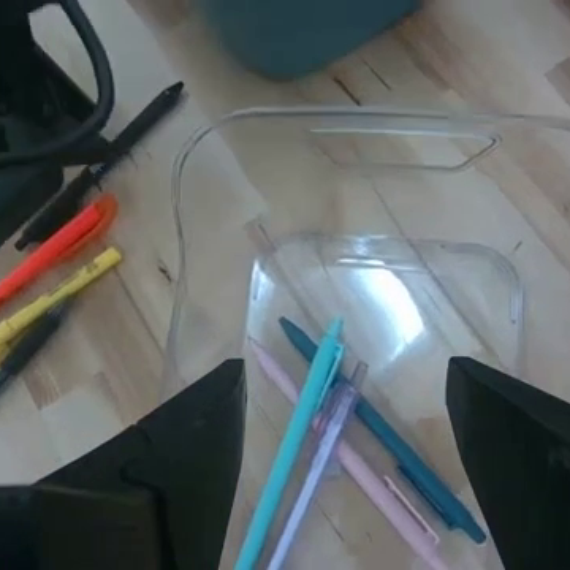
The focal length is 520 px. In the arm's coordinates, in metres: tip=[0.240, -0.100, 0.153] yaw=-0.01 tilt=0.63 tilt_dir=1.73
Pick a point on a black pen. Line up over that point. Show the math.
Black pen: pixel (48, 224)
Where the gripper would land: (356, 405)
Gap right in the image ≈ -0.186 m
Gap up in the image ≈ 0.108 m
Image right, in the arm's axes = (cos(yaw), sin(yaw)) = (cos(-0.01), sin(-0.01)) = (1.000, -0.010)
Image up, in the arm's axes = (-sin(yaw), cos(yaw)) = (0.010, 1.000)
Move = gap right × image right + gap up × image up = -0.186 × (1.000, -0.010) + 0.108 × (0.010, 1.000) = (-0.185, 0.110) m
Goal = tip + move = (0.240, -0.100) + (-0.185, 0.110) = (0.055, 0.010) m
Length of the move = √((-0.185)² + 0.110²) = 0.215 m
Already lined up (within 0.02 m)? 0.215 ≥ 0.02, so no
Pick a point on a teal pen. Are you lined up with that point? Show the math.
Teal pen: pixel (325, 363)
Where the gripper would land: (356, 405)
Gap right in the image ≈ -0.014 m
Gap up in the image ≈ 0.019 m
Image right, in the arm's axes = (cos(yaw), sin(yaw)) = (cos(-0.01), sin(-0.01)) = (1.000, -0.010)
Image up, in the arm's axes = (-sin(yaw), cos(yaw)) = (0.010, 1.000)
Move = gap right × image right + gap up × image up = -0.014 × (1.000, -0.010) + 0.019 × (0.010, 1.000) = (-0.014, 0.019) m
Goal = tip + move = (0.240, -0.100) + (-0.014, 0.019) = (0.226, -0.081) m
Length of the move = √((-0.014)² + 0.019²) = 0.024 m
Lined up (within 0.02 m)? 0.024 ≥ 0.02, so no
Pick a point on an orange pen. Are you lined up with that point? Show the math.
Orange pen: pixel (86, 227)
Where the gripper would land: (356, 405)
Gap right in the image ≈ -0.159 m
Gap up in the image ≈ 0.103 m
Image right, in the arm's axes = (cos(yaw), sin(yaw)) = (cos(-0.01), sin(-0.01)) = (1.000, -0.010)
Image up, in the arm's axes = (-sin(yaw), cos(yaw)) = (0.010, 1.000)
Move = gap right × image right + gap up × image up = -0.159 × (1.000, -0.010) + 0.103 × (0.010, 1.000) = (-0.158, 0.105) m
Goal = tip + move = (0.240, -0.100) + (-0.158, 0.105) = (0.082, 0.005) m
Length of the move = √((-0.158)² + 0.105²) = 0.190 m
Lined up (within 0.02 m)? 0.190 ≥ 0.02, so no
